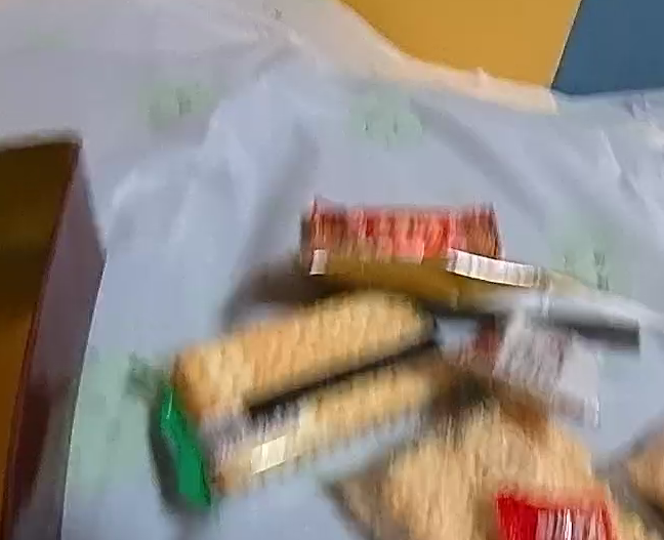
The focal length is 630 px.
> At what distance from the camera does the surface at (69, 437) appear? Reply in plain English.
I'd say 7.4 in.
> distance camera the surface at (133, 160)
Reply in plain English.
Depth: 11.7 in.
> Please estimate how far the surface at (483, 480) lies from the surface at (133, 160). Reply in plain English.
About 8.8 in.
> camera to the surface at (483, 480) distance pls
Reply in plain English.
6.9 in from the camera.
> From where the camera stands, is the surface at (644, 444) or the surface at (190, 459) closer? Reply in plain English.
the surface at (190, 459)
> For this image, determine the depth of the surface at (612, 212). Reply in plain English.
It's roughly 12.6 in from the lens.
